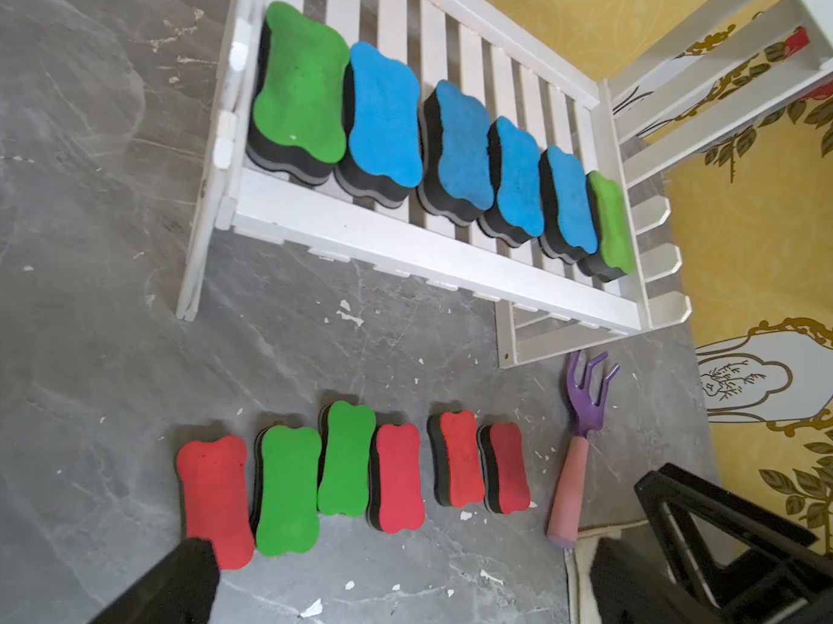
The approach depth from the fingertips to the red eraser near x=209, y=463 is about 5 in.
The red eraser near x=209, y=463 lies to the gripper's left.
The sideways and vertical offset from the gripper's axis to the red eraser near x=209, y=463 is 4 in to the left and 3 in down.
